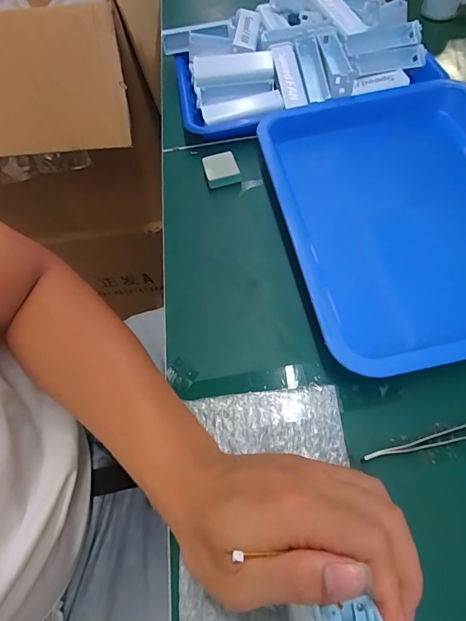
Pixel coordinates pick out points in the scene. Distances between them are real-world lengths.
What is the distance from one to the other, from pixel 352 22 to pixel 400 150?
0.18 meters

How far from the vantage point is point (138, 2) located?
650 mm

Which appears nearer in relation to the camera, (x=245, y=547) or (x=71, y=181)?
(x=245, y=547)

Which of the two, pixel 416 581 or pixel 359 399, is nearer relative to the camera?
pixel 416 581

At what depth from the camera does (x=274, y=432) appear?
0.939ft

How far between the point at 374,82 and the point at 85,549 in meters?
0.61

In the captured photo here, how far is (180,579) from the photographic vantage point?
9.68 inches

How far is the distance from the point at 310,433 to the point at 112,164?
0.64 meters

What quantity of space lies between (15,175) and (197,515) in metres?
0.54

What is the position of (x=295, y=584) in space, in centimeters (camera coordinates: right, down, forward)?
(2.8, 12.2, 17.3)

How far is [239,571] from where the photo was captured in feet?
0.60

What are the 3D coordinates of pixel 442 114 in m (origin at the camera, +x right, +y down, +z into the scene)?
(0.252, -0.237, 0.413)

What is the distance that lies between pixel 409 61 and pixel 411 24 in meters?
0.04

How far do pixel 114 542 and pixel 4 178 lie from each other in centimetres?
49.6

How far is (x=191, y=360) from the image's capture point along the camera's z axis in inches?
12.67

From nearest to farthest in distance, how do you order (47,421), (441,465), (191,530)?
(191,530) → (441,465) → (47,421)

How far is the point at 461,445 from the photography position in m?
0.26

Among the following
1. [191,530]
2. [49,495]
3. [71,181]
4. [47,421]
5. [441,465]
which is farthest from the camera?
[71,181]

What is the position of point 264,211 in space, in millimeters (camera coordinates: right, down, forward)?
(33, -104, 373)

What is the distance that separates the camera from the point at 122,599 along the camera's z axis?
1.232 ft

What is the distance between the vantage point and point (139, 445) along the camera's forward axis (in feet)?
0.81

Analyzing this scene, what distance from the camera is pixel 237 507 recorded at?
19.5 cm
